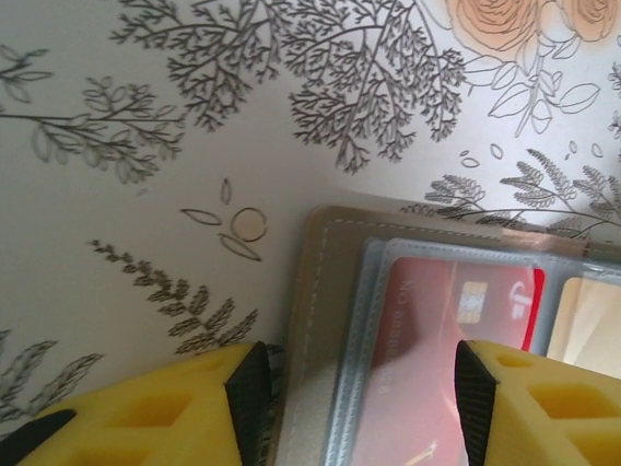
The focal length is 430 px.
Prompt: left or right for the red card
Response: right

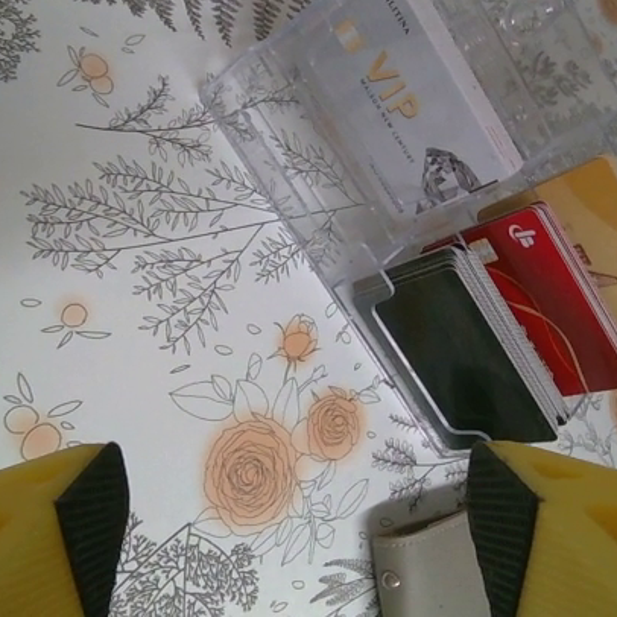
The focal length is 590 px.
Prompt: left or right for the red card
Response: right

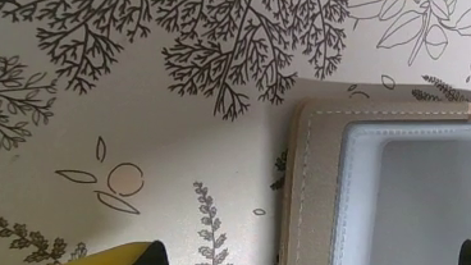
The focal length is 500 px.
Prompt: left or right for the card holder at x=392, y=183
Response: right

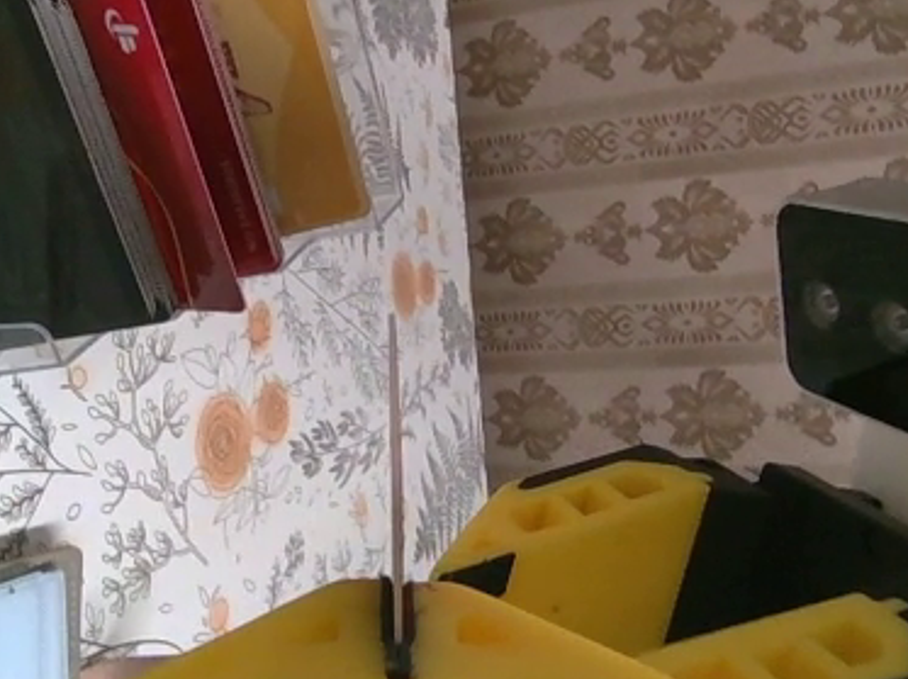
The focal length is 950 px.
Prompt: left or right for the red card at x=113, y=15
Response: left

